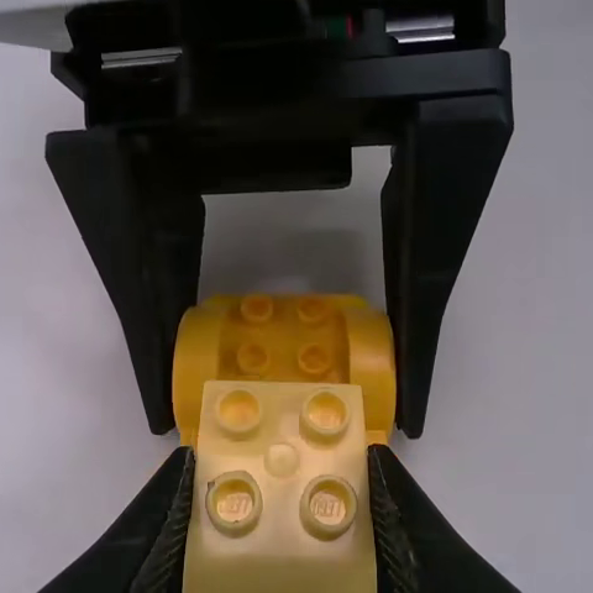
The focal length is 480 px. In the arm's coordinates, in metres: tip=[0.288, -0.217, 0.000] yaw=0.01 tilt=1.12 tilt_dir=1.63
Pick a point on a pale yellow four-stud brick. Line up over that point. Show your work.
Pale yellow four-stud brick: pixel (281, 461)
Going straight down, the gripper lands at: (272, 476)
Offset right in the picture ≈ 0.002 m
Offset up in the picture ≈ 0.001 m
Picture right, in the arm's axes = (cos(yaw), sin(yaw)) = (cos(0.01), sin(0.01)) = (1.000, 0.010)
Picture up, in the arm's axes = (-sin(yaw), cos(yaw)) = (-0.010, 1.000)
Move = offset right × picture right + offset up × picture up = 0.002 × (1.000, 0.010) + 0.001 × (-0.010, 1.000) = (0.002, 0.001) m
Goal = tip + move = (0.288, -0.217) + (0.002, 0.001) = (0.290, -0.216) m
Length of the move = √(0.002² + 0.001²) = 0.002 m
Already lined up (within 0.02 m)? 0.002 < 0.02, so yes
